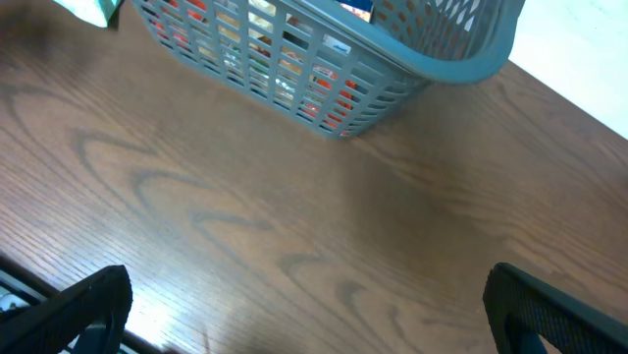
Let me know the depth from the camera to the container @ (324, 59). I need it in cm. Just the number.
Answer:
30.4
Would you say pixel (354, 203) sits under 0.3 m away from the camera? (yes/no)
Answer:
No.
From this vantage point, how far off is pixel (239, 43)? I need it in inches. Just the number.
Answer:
13.5
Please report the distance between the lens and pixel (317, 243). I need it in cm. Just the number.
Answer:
46.0
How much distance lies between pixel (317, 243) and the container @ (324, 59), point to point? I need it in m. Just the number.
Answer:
0.260
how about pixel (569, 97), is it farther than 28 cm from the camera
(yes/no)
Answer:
Yes.
